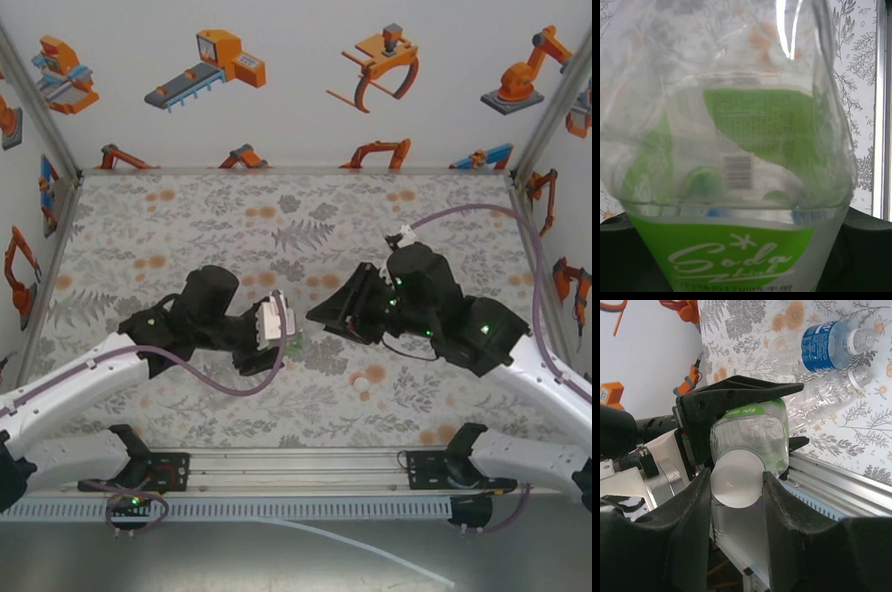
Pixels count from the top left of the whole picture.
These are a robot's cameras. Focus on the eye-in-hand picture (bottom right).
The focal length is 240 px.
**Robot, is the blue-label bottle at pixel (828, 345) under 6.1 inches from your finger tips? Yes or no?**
No

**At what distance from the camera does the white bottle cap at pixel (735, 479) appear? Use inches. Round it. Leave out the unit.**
5

